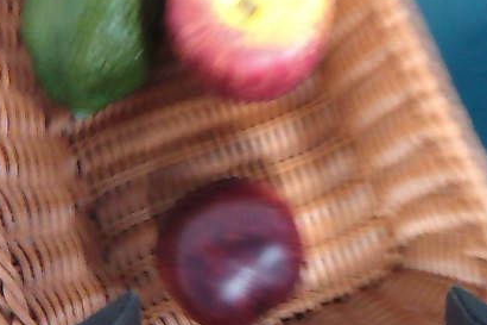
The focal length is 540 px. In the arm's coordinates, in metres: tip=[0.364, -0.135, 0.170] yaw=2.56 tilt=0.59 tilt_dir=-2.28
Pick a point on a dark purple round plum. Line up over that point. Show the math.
Dark purple round plum: pixel (231, 252)
Spot straight below the gripper: (279, 304)
Offset right in the image: about -0.018 m
Offset up in the image: about 0.019 m
Image right, in the arm's axes = (cos(yaw), sin(yaw)) = (cos(2.56), sin(2.56)) = (-0.836, 0.549)
Image up, in the arm's axes = (-sin(yaw), cos(yaw)) = (-0.549, -0.836)
Move = offset right * image right + offset up * image up = -0.018 * (-0.836, 0.549) + 0.019 * (-0.549, -0.836) = (0.005, -0.026) m
Target = tip + move = (0.364, -0.135) + (0.005, -0.026) = (0.369, -0.161) m
Length of the move = sqrt(0.005^2 + (-0.026)^2) = 0.026 m
Lined up to begin with (within 0.02 m)? 0.026 >= 0.02, so no
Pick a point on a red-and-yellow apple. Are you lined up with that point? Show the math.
Red-and-yellow apple: pixel (248, 7)
Spot straight below the gripper: (279, 304)
Offset right in the image: about -0.013 m
Offset up in the image: about 0.113 m
Image right, in the arm's axes = (cos(yaw), sin(yaw)) = (cos(2.56), sin(2.56)) = (-0.836, 0.549)
Image up, in the arm's axes = (-sin(yaw), cos(yaw)) = (-0.549, -0.836)
Move = offset right * image right + offset up * image up = -0.013 * (-0.836, 0.549) + 0.113 * (-0.549, -0.836) = (-0.051, -0.102) m
Target = tip + move = (0.364, -0.135) + (-0.051, -0.102) = (0.313, -0.237) m
Length of the move = sqrt((-0.051)^2 + (-0.102)^2) = 0.114 m
Lined up (within 0.02 m)? 0.114 >= 0.02, so no
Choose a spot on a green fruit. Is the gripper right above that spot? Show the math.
Green fruit: pixel (88, 14)
Spot straight below the gripper: (279, 304)
Offset right in the image: about -0.076 m
Offset up in the image: about 0.113 m
Image right, in the arm's axes = (cos(yaw), sin(yaw)) = (cos(2.56), sin(2.56)) = (-0.836, 0.549)
Image up, in the arm's axes = (-sin(yaw), cos(yaw)) = (-0.549, -0.836)
Move = offset right * image right + offset up * image up = -0.076 * (-0.836, 0.549) + 0.113 * (-0.549, -0.836) = (0.001, -0.136) m
Target = tip + move = (0.364, -0.135) + (0.001, -0.136) = (0.365, -0.271) m
Length of the move = sqrt(0.001^2 + (-0.136)^2) = 0.136 m
Lined up (within 0.02 m)? 0.136 >= 0.02, so no
